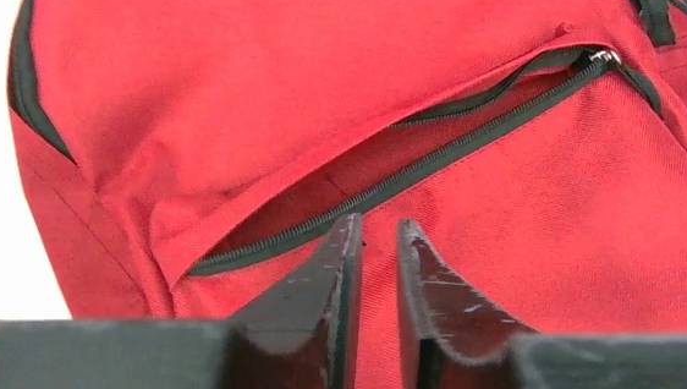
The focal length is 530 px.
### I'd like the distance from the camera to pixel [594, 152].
22.8 centimeters.

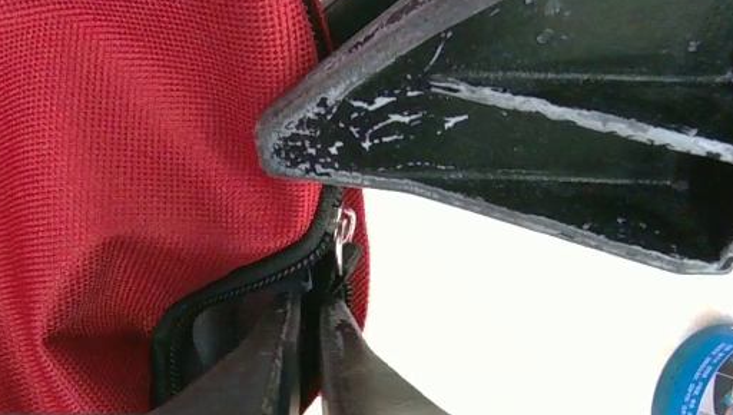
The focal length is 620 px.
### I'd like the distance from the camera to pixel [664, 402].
23.4 centimeters.

